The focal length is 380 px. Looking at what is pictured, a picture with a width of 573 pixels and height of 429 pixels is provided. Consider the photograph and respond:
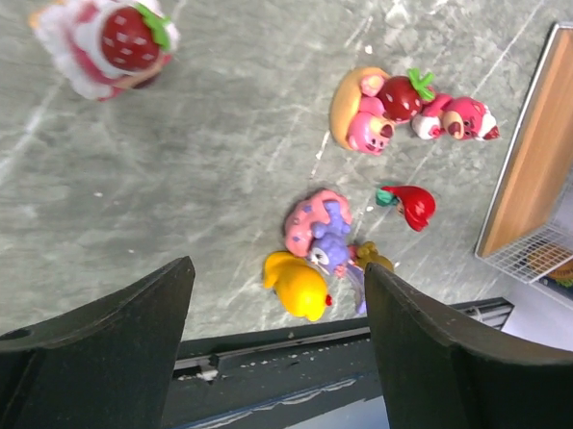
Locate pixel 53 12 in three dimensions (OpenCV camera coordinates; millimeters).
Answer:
(-91, -79, 149)

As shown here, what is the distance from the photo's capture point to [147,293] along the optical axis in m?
0.11

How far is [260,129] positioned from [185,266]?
0.14 m

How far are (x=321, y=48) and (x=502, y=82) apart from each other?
0.24 meters

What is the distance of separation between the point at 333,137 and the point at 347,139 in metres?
0.02

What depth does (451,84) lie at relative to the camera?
346mm

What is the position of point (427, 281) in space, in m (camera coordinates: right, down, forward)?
(0.186, 0.089, 0.493)

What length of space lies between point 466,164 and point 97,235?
0.38 m

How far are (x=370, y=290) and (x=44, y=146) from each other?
0.572ft

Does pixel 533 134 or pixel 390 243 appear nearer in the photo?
pixel 390 243

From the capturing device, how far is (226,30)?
0.710 ft

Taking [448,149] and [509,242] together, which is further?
[509,242]

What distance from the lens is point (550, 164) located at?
523mm

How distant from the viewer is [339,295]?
1.297ft

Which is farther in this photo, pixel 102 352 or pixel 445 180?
pixel 445 180

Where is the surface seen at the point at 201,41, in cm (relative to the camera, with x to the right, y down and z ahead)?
(-4.7, -9.6, 21.2)

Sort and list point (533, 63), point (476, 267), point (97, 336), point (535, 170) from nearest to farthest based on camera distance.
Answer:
1. point (97, 336)
2. point (533, 63)
3. point (535, 170)
4. point (476, 267)

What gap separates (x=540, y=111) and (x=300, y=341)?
1.268ft

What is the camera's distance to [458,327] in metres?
0.08

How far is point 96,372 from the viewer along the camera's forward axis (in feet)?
0.26

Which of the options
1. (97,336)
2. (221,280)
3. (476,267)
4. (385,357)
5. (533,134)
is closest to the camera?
(97,336)

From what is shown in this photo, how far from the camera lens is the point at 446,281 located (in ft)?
1.73

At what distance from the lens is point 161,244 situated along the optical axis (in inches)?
9.96
